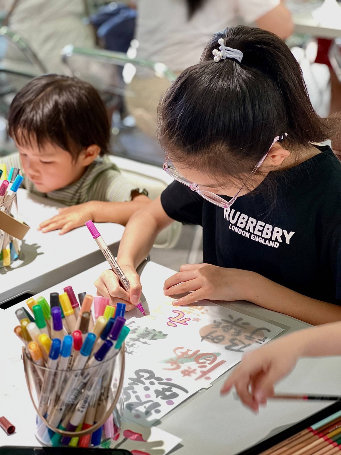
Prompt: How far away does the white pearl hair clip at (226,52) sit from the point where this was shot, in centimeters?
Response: 98.6

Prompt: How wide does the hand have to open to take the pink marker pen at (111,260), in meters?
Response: 0.009

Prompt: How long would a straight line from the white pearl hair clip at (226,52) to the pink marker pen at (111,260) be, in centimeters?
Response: 29.5

